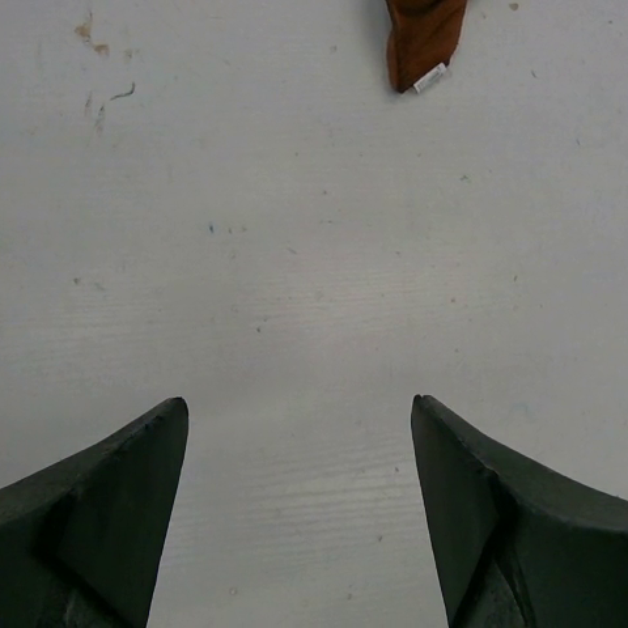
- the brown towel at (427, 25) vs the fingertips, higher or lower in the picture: higher
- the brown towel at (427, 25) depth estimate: 31.0 cm
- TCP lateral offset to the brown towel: 7.0 cm to the right
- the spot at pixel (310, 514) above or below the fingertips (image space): below
